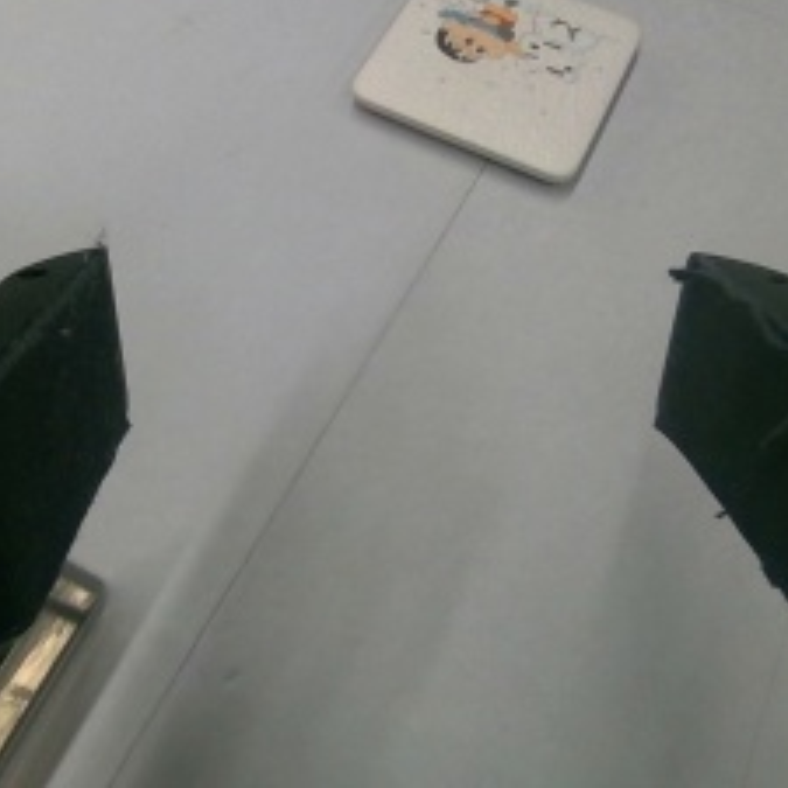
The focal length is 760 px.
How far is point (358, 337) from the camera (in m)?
0.160
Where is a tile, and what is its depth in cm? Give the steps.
Pixel: (499, 64)
Opposite edges: (393, 21), (607, 109)
Apparent size = √((607 - 393)² + (109 - 21)²) = 231 px
True size ≈ 5.7 cm
Distance = focal length × true size / apparent size = 760 × 5.7 / 231 = 18.8 cm
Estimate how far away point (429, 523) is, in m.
0.143
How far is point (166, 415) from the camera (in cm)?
15.2
